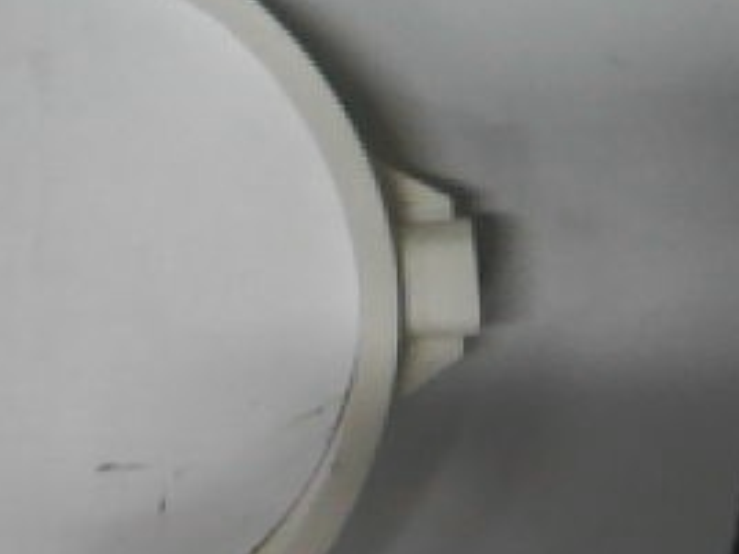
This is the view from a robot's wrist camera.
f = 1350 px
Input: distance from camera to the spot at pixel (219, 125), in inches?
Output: approximately 8.5 inches
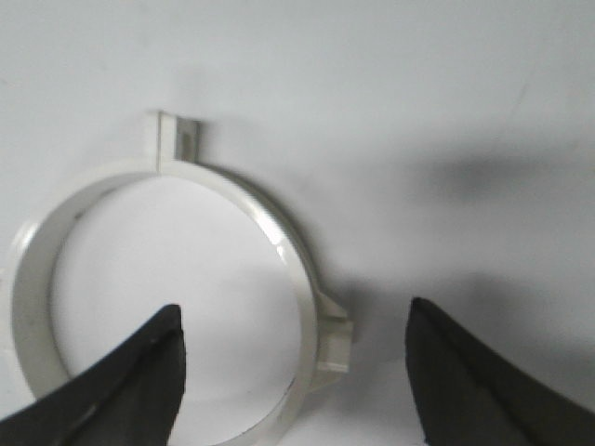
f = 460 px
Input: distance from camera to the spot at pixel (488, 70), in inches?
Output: approximately 6.2 inches
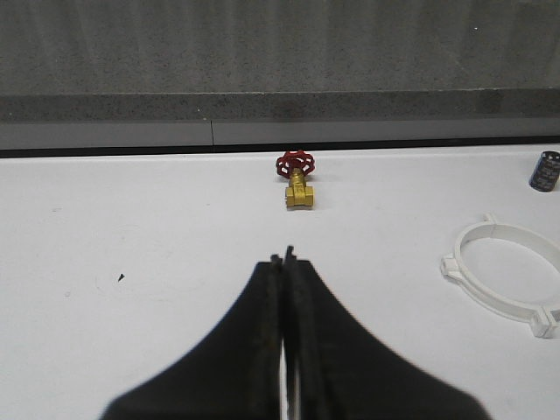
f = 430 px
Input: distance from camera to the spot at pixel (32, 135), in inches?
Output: approximately 23.8 inches
